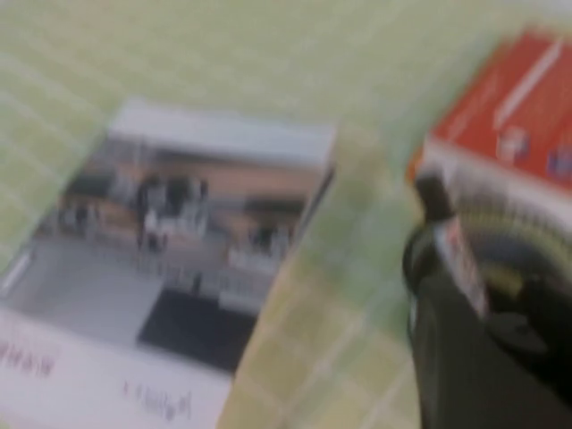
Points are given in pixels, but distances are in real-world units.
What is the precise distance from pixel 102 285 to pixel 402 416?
0.234m

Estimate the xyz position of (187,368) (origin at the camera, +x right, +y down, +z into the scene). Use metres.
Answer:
(-0.061, 0.098, 0.359)

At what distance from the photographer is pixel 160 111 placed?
0.526 m

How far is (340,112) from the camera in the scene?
0.510 meters

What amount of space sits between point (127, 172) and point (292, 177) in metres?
0.150

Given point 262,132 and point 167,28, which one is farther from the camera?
point 167,28

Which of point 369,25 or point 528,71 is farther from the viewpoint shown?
point 369,25

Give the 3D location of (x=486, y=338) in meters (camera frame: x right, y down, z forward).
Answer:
(0.032, 0.018, 0.084)

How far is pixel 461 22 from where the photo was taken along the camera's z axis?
56.0 cm

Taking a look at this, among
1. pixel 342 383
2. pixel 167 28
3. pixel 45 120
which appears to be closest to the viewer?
pixel 342 383

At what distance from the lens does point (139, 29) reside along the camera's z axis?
2.081 ft

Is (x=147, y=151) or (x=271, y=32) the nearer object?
(x=147, y=151)

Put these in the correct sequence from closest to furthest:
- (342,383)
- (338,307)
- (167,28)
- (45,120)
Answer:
(342,383)
(338,307)
(45,120)
(167,28)

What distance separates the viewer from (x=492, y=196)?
0.419 meters

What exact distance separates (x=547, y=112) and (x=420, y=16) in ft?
0.682

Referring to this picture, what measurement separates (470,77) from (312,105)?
0.489 feet

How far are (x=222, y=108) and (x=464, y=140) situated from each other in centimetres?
23.2

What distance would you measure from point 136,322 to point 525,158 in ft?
1.014

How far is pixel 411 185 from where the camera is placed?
0.446 metres

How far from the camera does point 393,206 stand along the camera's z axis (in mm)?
438

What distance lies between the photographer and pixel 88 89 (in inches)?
23.07

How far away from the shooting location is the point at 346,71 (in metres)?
0.544

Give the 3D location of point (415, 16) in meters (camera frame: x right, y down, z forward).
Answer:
(0.145, -0.217, 0.578)
